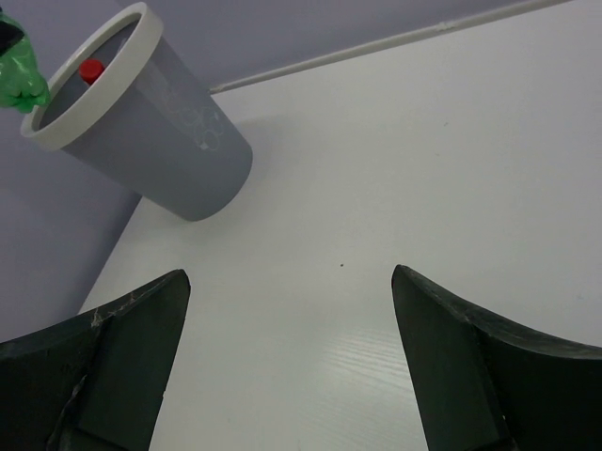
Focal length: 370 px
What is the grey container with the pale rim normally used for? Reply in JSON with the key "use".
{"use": "holding rubbish"}
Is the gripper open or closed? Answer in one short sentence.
The gripper is open.
How far is the bin near (165,141) from where the picture was taken? In centimeters, please. Round it. Spell it out.
Fifty-two centimetres.
Estimate the distance from the camera to the red cap near (90,70). In centimeters, please. Round it. Spell it out.
Forty-eight centimetres.
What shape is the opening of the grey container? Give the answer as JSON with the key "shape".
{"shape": "round"}
Check which of the spot at (340,119) and the spot near (19,80) is farther from the camera.
The spot at (340,119).
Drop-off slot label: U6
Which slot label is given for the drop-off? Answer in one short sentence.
The drop-off slot label is U6.
how far away is the spot at (531,434) from the camera in this shot
In centimeters, please. Round it. Spell it out.
Six centimetres.
